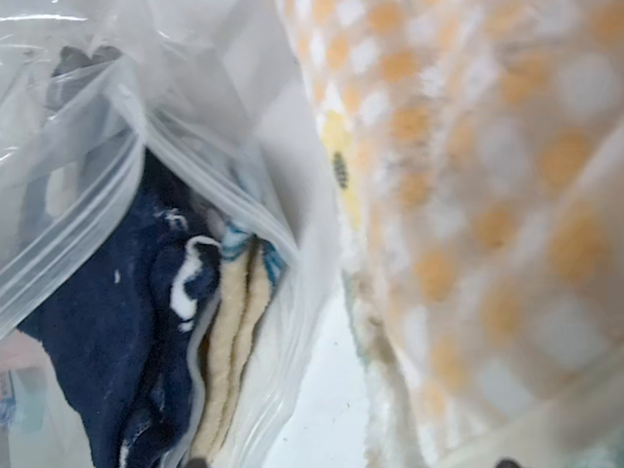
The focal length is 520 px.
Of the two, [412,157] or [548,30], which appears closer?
[548,30]

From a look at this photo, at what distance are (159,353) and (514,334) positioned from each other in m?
0.294

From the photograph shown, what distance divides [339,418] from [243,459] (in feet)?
0.322

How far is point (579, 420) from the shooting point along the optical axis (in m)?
0.104

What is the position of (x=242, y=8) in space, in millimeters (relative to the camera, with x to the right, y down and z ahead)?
(-54, -168, 403)

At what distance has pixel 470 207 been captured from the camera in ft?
0.431

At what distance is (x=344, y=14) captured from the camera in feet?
0.678

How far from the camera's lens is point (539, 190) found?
4.48 inches

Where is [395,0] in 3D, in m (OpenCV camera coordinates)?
(0.033, -0.085, 0.194)

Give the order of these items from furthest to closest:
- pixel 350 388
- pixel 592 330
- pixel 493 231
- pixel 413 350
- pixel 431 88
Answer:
pixel 350 388 → pixel 431 88 → pixel 413 350 → pixel 493 231 → pixel 592 330

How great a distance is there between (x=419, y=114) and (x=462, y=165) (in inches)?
1.43

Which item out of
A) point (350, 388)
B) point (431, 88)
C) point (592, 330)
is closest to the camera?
point (592, 330)

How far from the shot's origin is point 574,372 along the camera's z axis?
102mm

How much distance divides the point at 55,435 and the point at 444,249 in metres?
0.649

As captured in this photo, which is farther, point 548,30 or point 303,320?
point 303,320

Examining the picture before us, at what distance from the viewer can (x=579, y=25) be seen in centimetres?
12.0

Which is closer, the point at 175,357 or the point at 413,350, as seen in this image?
the point at 413,350

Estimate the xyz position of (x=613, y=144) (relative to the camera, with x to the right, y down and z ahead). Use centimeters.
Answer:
(6.0, -1.7, 9.9)

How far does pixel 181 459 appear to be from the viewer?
0.383 meters

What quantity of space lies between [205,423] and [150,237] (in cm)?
13.3

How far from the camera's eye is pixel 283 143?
0.362 m

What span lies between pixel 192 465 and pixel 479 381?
0.213 ft

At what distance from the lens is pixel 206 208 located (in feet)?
1.143
